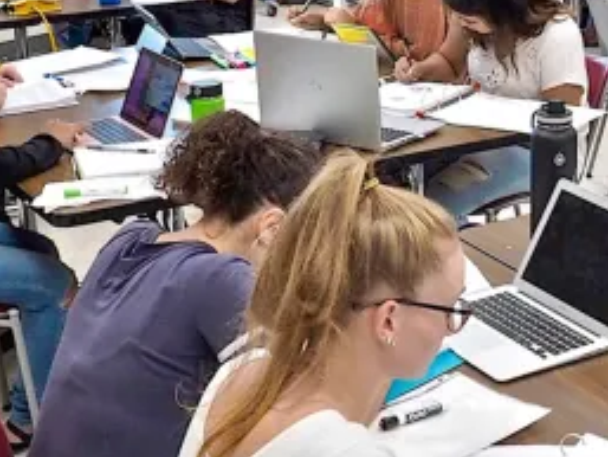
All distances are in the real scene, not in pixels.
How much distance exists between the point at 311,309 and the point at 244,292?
1.67 ft

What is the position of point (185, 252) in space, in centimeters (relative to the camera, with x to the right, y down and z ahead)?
(-17, 3, 209)

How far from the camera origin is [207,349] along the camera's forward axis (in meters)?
2.04

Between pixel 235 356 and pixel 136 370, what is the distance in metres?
0.38

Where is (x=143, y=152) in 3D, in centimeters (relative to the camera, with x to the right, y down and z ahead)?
(-36, -17, 336)

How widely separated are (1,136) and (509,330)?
5.79ft

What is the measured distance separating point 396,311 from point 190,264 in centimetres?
57

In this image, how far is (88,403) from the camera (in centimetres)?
200

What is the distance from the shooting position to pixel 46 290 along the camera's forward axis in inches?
130

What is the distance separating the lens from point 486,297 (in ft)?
7.82

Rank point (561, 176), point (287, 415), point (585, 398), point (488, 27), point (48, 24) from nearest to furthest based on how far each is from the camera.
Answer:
1. point (287, 415)
2. point (585, 398)
3. point (561, 176)
4. point (488, 27)
5. point (48, 24)

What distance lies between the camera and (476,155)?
12.3 feet

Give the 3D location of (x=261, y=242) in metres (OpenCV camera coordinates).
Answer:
(-0.06, 0.02, 2.24)

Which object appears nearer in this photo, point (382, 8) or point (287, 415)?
point (287, 415)

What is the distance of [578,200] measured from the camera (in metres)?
2.35

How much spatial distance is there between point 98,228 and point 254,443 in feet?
12.2

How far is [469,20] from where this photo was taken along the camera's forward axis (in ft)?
11.9

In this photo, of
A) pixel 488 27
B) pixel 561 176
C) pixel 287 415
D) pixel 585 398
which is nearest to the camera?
pixel 287 415

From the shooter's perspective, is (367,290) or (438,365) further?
(438,365)

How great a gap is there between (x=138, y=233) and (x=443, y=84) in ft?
6.07

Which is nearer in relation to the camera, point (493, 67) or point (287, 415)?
point (287, 415)

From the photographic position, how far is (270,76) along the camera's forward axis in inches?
133

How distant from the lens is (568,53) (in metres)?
3.65
